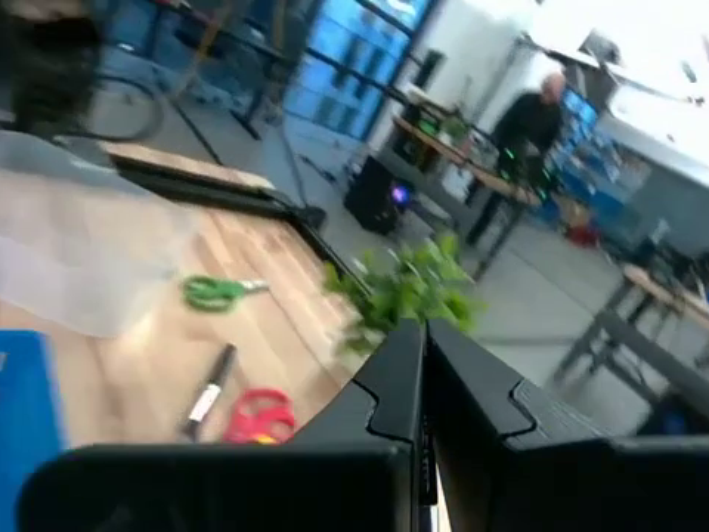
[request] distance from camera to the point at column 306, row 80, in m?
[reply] roughly 4.695m
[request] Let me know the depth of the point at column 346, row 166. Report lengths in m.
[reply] roughly 4.774m
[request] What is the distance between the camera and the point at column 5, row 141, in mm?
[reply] roughly 547mm
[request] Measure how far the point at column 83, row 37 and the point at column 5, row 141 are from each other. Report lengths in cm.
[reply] roughly 36.2cm
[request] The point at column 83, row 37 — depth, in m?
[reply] roughly 0.271m
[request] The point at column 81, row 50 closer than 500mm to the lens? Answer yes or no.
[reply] yes
